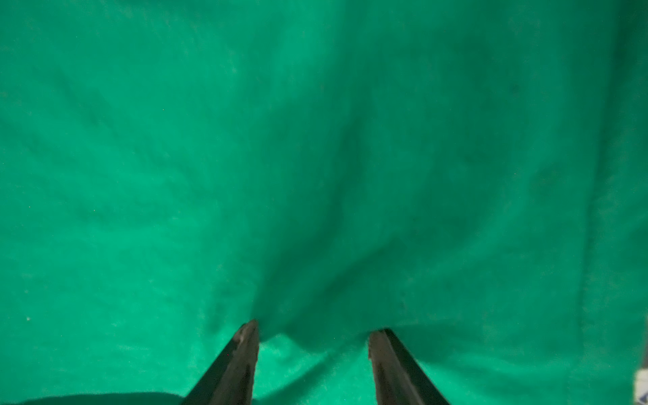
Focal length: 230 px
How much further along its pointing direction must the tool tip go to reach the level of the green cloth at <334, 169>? ~6 mm
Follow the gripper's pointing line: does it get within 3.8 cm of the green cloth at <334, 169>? No
